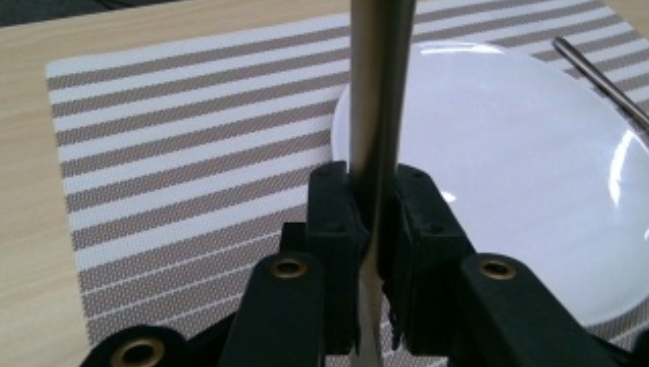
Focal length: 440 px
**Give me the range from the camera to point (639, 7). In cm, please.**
approx. 40cm

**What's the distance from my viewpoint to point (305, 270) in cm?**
approx. 7cm

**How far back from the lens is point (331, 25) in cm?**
approx. 33cm

